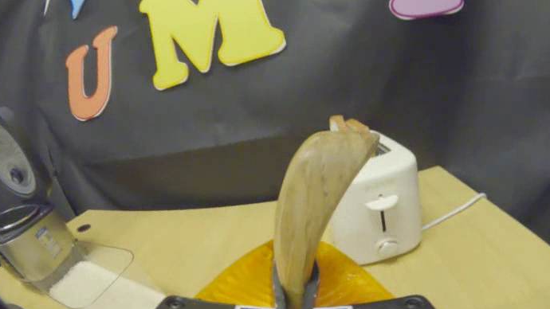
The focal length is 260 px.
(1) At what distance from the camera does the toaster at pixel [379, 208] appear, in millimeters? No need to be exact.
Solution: Approximately 271mm.
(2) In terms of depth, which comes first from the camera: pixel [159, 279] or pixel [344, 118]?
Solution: Pixel [159, 279].
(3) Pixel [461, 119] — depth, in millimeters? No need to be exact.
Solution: Approximately 432mm.
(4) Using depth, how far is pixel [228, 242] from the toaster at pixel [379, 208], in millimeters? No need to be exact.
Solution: Approximately 307mm.
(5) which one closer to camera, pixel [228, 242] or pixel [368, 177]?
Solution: Pixel [368, 177].
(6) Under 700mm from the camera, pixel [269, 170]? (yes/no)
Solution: Yes.
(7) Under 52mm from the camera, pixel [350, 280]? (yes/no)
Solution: No.
